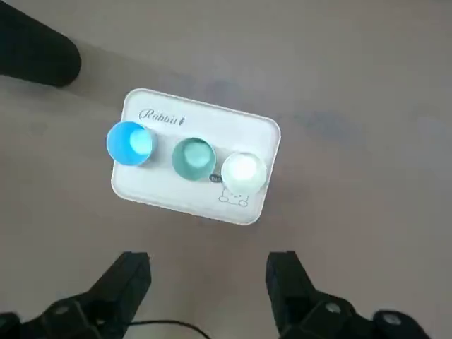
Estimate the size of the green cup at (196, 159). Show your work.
True size ≈ 8.2 cm
Edges: (172, 159), (215, 159)
Apparent size = 215 - 172 = 43 px
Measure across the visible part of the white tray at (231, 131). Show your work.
True size ≈ 22.1 cm
Edges: (180, 211), (206, 104)
Apparent size = sqrt((206 - 180)^2 + (211 - 104)^2) = 110 px
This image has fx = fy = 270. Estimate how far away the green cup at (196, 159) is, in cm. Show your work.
Depth = focal length * true size / apparent size = 270 * 8.2 / 43 = 51.5 cm
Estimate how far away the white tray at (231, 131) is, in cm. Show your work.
Depth = focal length * true size / apparent size = 270 * 22.1 / 110 = 54.2 cm
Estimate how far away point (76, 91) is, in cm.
52.0
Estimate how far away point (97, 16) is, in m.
0.497
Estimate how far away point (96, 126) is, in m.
0.532
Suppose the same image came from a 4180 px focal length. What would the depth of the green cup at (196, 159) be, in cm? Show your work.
Depth = focal length * true size / apparent size = 4180 * 8.2 / 43 = 797.1 cm
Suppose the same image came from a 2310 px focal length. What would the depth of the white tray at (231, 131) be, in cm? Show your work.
Depth = focal length * true size / apparent size = 2310 * 22.1 / 110 = 464.1 cm
